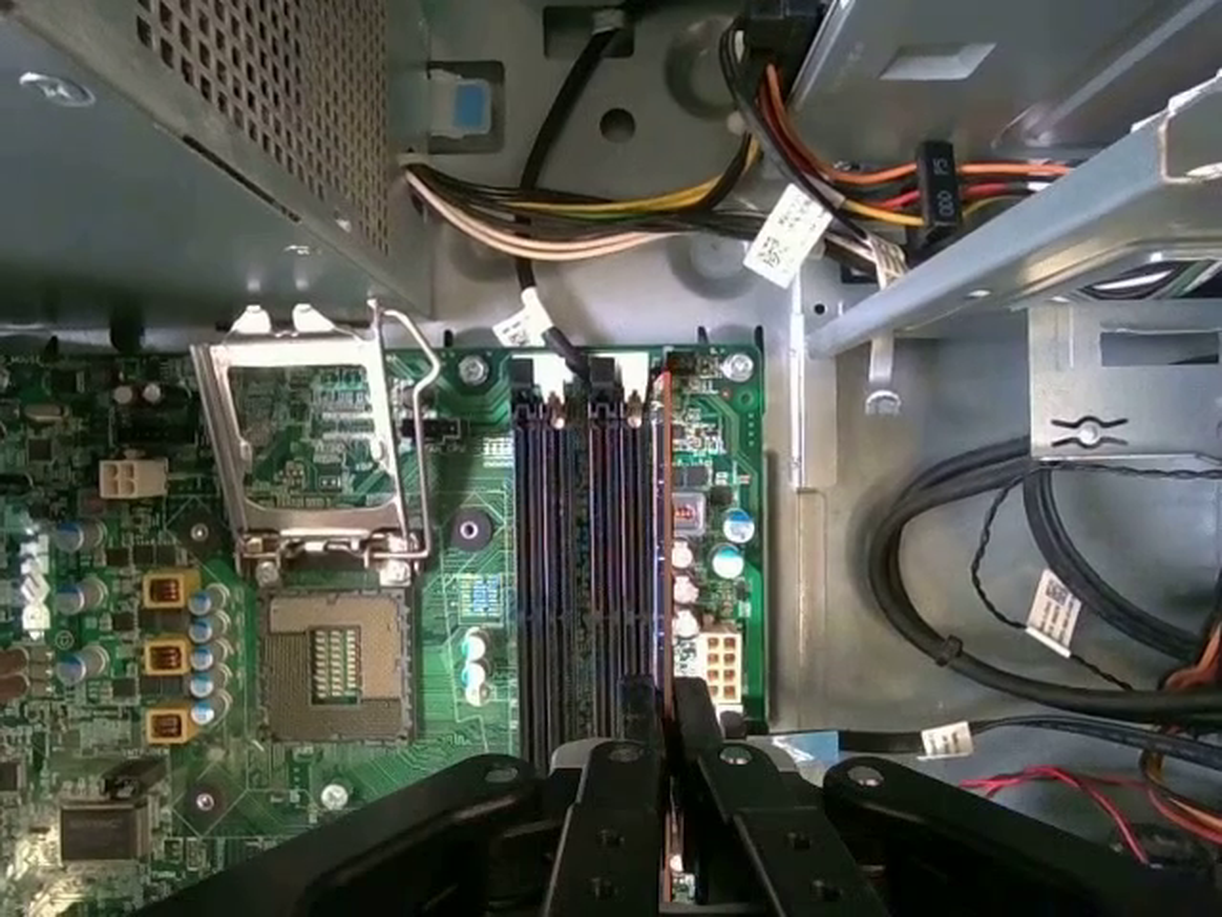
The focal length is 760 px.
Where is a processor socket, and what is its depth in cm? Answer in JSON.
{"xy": [335, 661], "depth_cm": 20.7}
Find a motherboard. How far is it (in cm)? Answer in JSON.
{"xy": [115, 574], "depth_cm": 20.8}
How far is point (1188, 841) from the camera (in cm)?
19.9
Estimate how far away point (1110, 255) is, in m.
0.116
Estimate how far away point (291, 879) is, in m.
0.080
